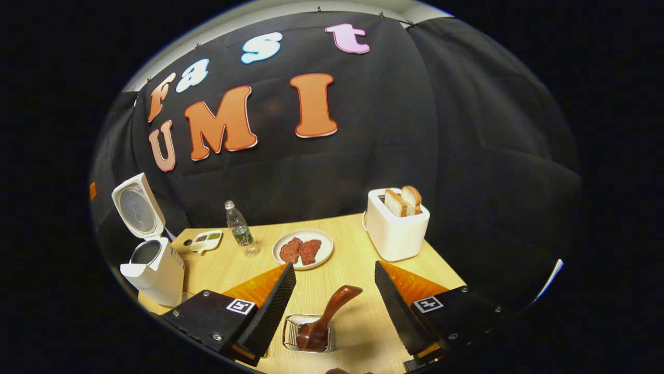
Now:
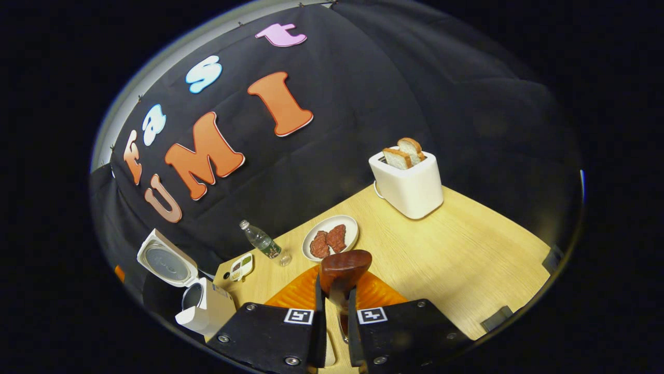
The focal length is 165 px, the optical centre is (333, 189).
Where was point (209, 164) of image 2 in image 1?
[222, 133]
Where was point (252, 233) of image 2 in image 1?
[233, 215]
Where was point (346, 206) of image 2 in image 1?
[329, 225]
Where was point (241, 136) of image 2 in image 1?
[263, 121]
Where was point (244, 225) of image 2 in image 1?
[228, 205]
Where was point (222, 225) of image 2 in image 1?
[206, 192]
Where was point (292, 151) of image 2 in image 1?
[302, 154]
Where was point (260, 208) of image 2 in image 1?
[249, 194]
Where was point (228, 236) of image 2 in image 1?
[207, 204]
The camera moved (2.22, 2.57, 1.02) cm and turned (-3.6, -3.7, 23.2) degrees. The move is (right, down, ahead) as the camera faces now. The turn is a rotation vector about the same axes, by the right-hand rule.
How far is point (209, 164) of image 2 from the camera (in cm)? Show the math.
Same point in image 1: (222, 133)
Lens distortion: too large to triangulate
Estimated depth ≈ 52.0 cm
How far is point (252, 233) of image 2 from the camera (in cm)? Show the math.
Same point in image 1: (233, 215)
Lens distortion: too large to triangulate
Estimated depth ≈ 44.2 cm
